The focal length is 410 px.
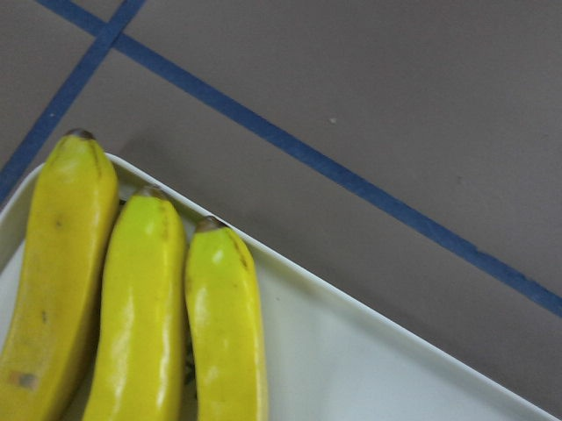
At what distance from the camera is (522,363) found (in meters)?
0.22

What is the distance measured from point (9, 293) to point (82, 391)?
66mm

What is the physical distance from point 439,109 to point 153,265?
174 mm

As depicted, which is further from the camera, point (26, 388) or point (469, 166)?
point (469, 166)

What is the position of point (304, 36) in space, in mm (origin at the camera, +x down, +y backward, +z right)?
(-98, -228, 13)

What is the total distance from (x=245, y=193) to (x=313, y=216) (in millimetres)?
38

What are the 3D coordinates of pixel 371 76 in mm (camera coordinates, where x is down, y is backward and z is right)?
(-76, -228, 50)

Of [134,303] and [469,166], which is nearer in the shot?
[134,303]

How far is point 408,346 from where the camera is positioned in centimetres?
21.3

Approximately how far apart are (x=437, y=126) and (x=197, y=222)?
14.2 centimetres

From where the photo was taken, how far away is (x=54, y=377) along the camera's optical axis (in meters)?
0.17

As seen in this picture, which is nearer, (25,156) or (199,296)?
(199,296)

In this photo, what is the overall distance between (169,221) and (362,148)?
11.0cm

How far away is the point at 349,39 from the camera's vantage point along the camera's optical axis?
0.23m

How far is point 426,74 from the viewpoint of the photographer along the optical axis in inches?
9.09

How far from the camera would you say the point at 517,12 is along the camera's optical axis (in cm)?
23.8

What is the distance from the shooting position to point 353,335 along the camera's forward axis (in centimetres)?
21.4

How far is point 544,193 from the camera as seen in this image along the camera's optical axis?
230mm

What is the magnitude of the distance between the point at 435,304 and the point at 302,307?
7.2 centimetres

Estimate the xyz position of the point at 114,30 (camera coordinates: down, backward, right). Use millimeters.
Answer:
(-99, -220, -90)

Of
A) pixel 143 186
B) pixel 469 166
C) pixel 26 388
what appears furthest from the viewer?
pixel 469 166

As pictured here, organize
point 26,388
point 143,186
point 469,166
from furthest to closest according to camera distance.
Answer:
point 469,166, point 143,186, point 26,388

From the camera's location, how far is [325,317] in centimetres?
21.4
